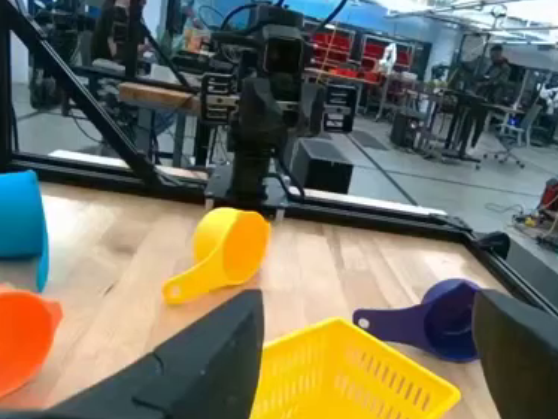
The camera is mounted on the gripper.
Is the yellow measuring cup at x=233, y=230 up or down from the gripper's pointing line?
down

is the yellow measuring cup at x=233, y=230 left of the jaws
yes

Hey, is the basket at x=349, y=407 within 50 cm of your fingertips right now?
yes

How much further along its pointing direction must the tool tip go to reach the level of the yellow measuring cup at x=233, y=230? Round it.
37 cm

